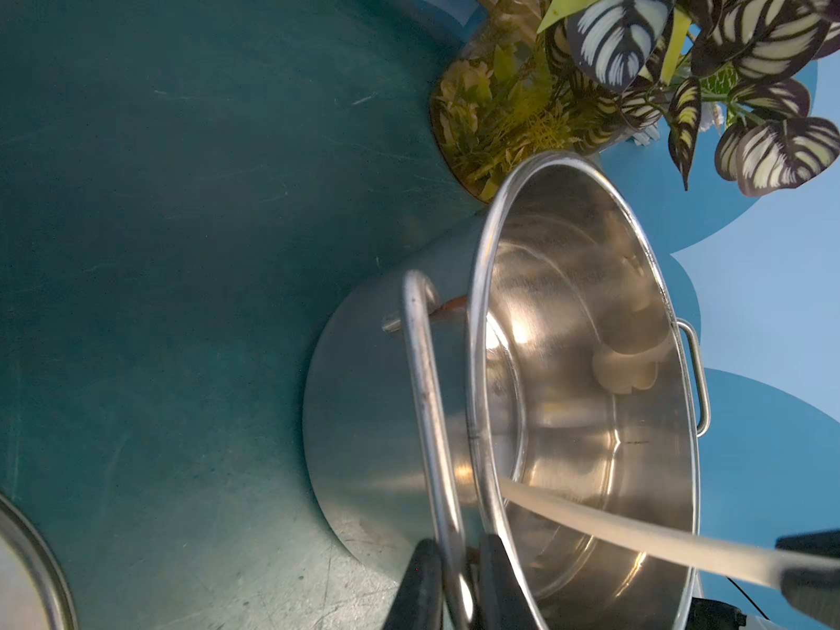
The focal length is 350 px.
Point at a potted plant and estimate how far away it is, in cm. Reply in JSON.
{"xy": [571, 80], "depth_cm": 28.4}
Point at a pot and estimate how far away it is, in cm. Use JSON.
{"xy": [565, 261], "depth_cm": 27.7}
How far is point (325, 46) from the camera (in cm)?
28.3
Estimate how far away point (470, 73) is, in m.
0.321
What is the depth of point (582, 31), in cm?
20.9
